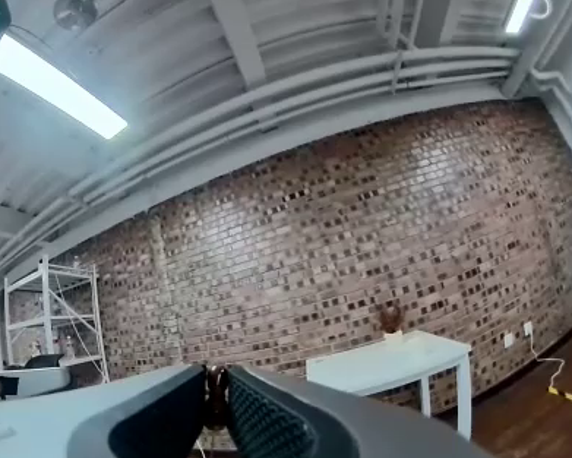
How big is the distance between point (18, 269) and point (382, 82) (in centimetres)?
537.1

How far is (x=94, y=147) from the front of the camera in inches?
61.27

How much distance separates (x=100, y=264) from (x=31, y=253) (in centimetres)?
181.2

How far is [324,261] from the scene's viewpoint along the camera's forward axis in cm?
159.2

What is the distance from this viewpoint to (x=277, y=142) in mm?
1912

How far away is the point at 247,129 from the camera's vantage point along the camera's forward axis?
1.70 metres

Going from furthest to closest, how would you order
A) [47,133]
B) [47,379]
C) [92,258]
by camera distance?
1. [92,258]
2. [47,133]
3. [47,379]

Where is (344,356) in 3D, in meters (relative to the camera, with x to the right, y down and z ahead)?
(0.410, 0.787, 1.303)

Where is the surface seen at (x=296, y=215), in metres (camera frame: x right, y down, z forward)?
(0.078, -0.099, 1.709)

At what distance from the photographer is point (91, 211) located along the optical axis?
6.374ft

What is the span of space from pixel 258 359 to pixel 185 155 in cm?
170.4

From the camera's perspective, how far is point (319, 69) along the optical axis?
1.45 meters

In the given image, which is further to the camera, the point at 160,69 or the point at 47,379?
the point at 160,69

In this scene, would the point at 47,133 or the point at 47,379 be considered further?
the point at 47,133

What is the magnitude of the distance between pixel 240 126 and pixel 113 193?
4.358ft

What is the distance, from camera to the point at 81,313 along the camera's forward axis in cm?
158.0

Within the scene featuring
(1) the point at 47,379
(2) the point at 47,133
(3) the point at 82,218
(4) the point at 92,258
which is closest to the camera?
(1) the point at 47,379

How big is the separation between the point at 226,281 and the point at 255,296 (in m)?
0.26

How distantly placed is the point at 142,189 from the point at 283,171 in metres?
1.40

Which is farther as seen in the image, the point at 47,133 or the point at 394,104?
the point at 394,104

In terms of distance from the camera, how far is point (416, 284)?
4.902 ft

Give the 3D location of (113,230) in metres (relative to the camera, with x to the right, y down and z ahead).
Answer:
(-1.763, -0.038, 1.836)

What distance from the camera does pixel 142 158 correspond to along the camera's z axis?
5.274 ft
